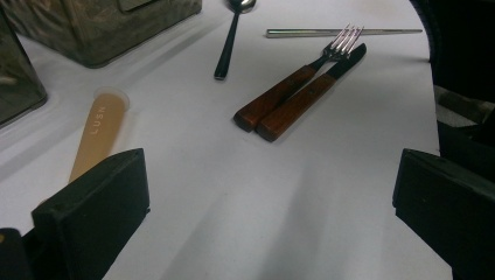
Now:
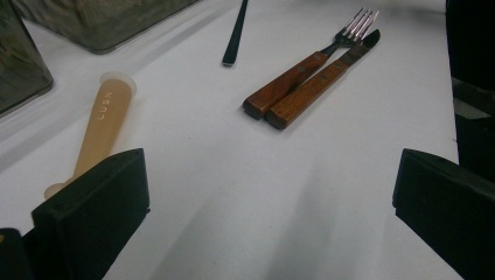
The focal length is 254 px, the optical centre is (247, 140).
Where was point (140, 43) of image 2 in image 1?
[134, 58]
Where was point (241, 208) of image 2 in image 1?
[232, 219]
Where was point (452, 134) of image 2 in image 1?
[435, 144]
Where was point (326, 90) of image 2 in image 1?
[314, 102]
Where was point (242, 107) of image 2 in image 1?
[233, 120]
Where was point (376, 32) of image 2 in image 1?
[362, 46]
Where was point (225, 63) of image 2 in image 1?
[217, 77]
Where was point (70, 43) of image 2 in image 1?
[64, 58]
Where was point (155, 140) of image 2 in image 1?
[148, 153]
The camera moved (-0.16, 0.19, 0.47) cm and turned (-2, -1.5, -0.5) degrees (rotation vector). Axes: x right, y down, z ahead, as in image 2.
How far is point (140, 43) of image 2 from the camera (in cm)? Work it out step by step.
In image 1: (134, 58)
Lens distortion: small
With the camera's turn undone = (134, 58) rotated by (2, 1.5, 0.5) degrees = (141, 48)
Shift in y = 48 - 43 = 5 px, too small to triangulate
Depth ≈ 20.4 cm
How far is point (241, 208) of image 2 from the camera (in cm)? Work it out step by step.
In image 1: (232, 219)
Lens distortion: small
With the camera's turn undone = (232, 219) rotated by (2, 1.5, 0.5) degrees = (238, 209)
Shift in x = 238 - 241 = -3 px, too small to triangulate
Depth ≈ 13.2 cm
